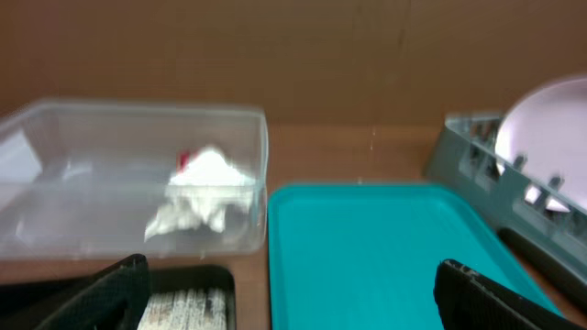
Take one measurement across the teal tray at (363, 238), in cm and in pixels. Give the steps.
Actual span ≈ 30.4 cm
Opposite edges: (269, 257), (513, 257)
Span in pixels = 513 - 269 = 244 px
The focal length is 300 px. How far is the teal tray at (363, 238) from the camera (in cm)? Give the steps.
Distance = focal length · actual span / span in pixels = 300 · 30.4 / 244 = 37.4 cm
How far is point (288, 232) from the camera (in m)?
0.388
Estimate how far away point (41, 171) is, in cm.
40.6
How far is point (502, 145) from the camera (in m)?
0.469
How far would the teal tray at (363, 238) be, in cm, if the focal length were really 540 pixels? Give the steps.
Distance = focal length · actual span / span in pixels = 540 · 30.4 / 244 = 67.3 cm
